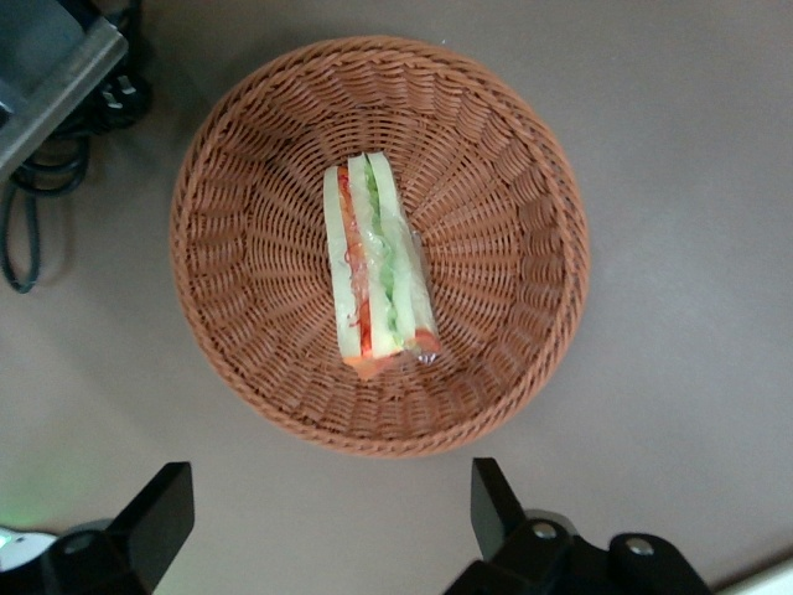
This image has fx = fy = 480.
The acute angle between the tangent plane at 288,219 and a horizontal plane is 5 deg.
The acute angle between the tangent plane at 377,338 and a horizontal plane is 38 deg.
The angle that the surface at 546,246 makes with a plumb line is 27 deg.
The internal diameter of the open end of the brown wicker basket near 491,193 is 27cm.
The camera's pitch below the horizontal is 71 deg.
